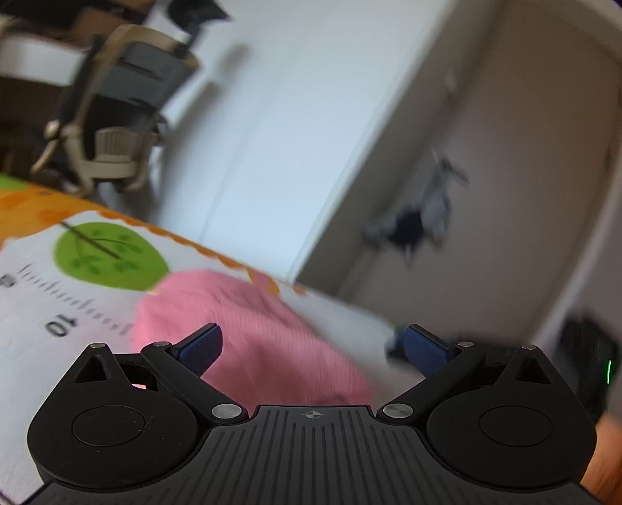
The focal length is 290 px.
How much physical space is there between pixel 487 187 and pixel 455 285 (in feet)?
1.394

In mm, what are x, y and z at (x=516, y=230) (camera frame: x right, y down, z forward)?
(817, -114, 968)

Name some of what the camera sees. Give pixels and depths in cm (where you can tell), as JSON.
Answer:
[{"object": "pink ribbed garment", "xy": [253, 330]}, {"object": "white bedsheet", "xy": [46, 310]}, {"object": "door", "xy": [518, 162], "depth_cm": 93.5}, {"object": "chair", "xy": [116, 108], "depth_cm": 68.8}]

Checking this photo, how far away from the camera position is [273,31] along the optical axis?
0.824m

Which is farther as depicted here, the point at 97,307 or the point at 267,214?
the point at 267,214

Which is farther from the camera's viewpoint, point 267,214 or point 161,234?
point 267,214

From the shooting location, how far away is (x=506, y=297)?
3.291 ft

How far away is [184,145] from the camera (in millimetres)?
1027

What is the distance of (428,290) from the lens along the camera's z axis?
3.765ft

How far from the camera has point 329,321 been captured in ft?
1.365

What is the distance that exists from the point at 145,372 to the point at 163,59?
3.208ft

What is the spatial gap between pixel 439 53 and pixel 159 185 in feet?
3.890

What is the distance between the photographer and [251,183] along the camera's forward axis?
0.885 metres

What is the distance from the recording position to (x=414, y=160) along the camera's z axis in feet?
3.671

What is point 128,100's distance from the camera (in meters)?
0.713

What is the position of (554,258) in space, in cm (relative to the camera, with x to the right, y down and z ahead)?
(98.9, -0.3, 89.6)

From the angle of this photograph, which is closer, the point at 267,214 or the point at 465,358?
the point at 465,358

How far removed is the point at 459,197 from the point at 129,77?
4.179 ft
